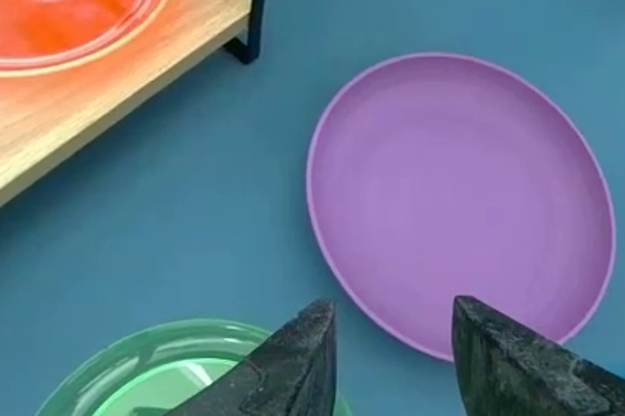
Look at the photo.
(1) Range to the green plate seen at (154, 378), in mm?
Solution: Approx. 236 mm
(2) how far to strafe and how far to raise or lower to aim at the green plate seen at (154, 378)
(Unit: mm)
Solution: 107 mm left / 89 mm down
